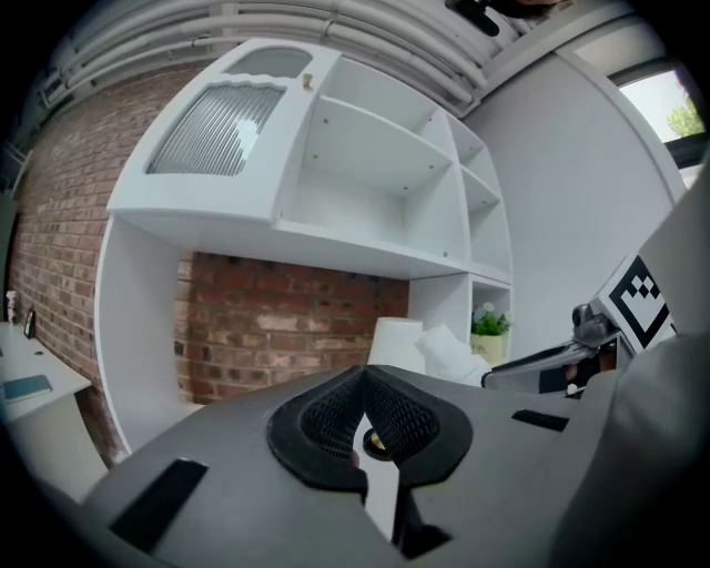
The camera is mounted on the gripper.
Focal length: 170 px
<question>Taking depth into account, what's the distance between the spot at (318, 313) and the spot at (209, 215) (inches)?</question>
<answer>15.8in.</answer>
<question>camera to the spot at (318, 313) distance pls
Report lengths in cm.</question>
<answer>51.1cm.</answer>
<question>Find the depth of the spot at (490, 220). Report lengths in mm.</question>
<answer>530mm.</answer>
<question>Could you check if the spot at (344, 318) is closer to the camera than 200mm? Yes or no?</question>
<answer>No.</answer>
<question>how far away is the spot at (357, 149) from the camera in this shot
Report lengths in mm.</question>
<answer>384mm.</answer>
